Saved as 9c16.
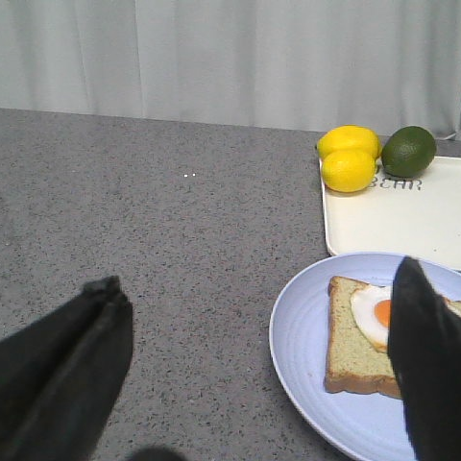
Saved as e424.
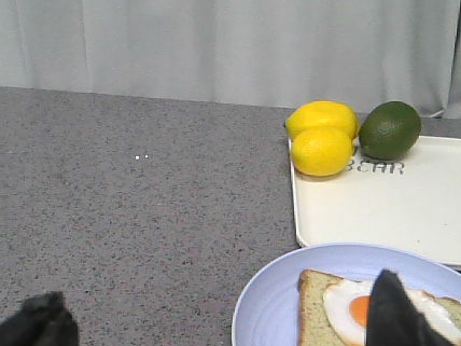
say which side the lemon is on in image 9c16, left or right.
right
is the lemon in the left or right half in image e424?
right
